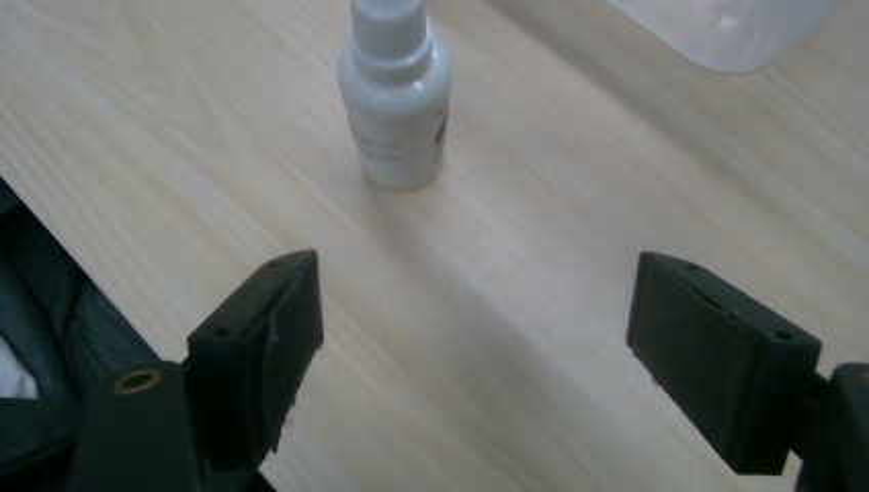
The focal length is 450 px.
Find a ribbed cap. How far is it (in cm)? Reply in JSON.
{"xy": [388, 29], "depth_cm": 9.7}
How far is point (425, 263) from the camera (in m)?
0.153
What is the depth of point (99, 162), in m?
0.162
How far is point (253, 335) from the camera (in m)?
0.067
